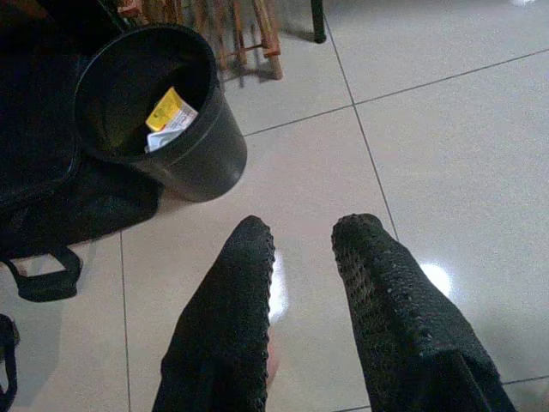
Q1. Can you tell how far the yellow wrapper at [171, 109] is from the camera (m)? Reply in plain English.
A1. It's about 0.674 m away.

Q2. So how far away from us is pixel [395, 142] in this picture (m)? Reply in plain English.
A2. It's about 0.706 m away.

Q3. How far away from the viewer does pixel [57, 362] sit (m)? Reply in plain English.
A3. Looks like 0.705 m.

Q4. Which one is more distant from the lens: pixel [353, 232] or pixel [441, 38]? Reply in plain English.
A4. Pixel [441, 38], I'd say.

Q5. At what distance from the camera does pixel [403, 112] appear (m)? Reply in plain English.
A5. Around 0.722 m.

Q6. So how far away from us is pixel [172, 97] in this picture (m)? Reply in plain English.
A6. That's 0.666 m.

